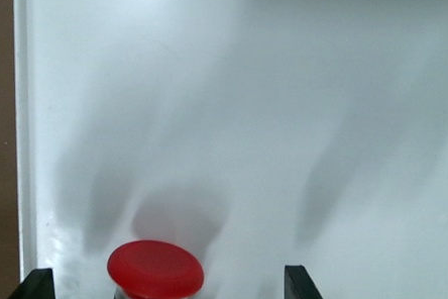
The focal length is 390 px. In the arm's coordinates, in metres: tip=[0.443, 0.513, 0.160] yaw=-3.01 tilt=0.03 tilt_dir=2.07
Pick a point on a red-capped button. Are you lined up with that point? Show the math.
Red-capped button: pixel (156, 270)
Where the gripper would land: (174, 214)
Gap right in the image ≈ -0.009 m
Gap up in the image ≈ -0.016 m
Image right, in the arm's axes = (cos(yaw), sin(yaw)) = (cos(-3.01), sin(-3.01)) = (-0.991, -0.131)
Image up, in the arm's axes = (-sin(yaw), cos(yaw)) = (0.131, -0.991)
Move = gap right · image right + gap up · image up = -0.009 · (-0.991, -0.131) + (-0.016) · (0.131, -0.991) = (0.007, 0.017) m
New position = tip + move = (0.443, 0.513) + (0.007, 0.017) = (0.450, 0.530) m
Distance to move = √(0.007² + 0.017²) = 0.018 m
Lined up (within 0.02 m)? 0.018 < 0.02, so yes
